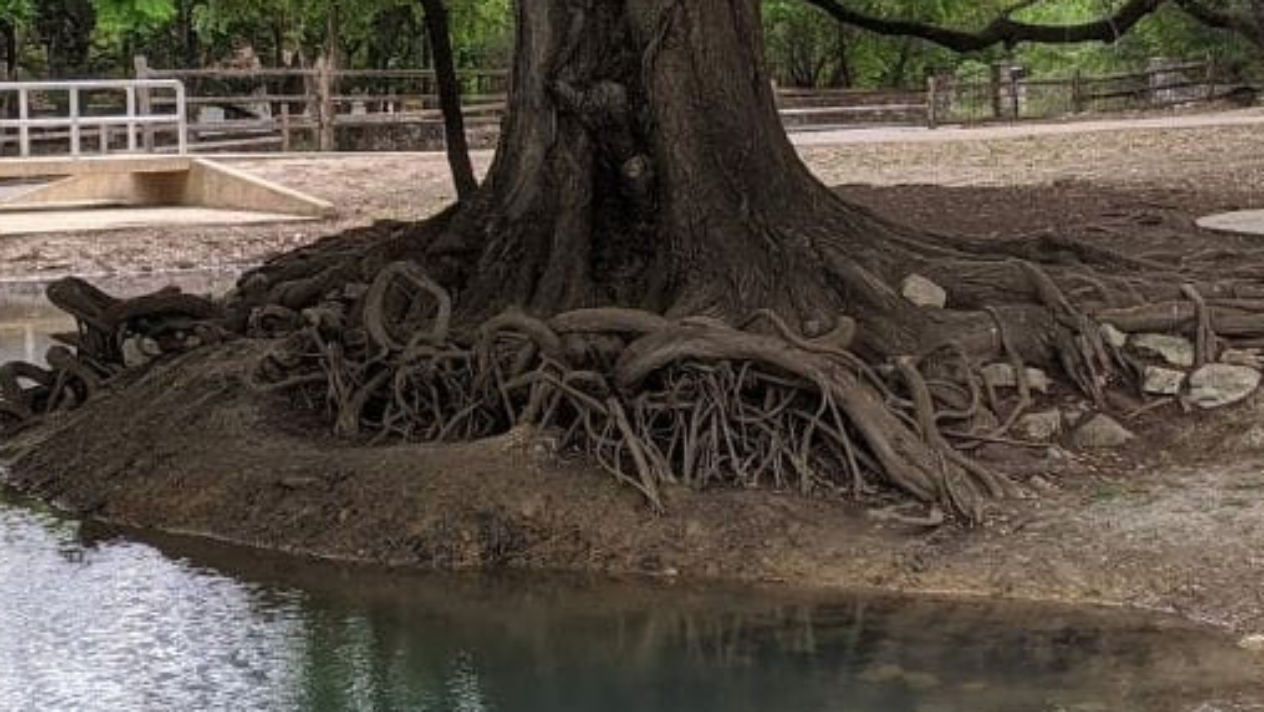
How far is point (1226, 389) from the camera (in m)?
10.94
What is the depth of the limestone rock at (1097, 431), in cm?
1080.5
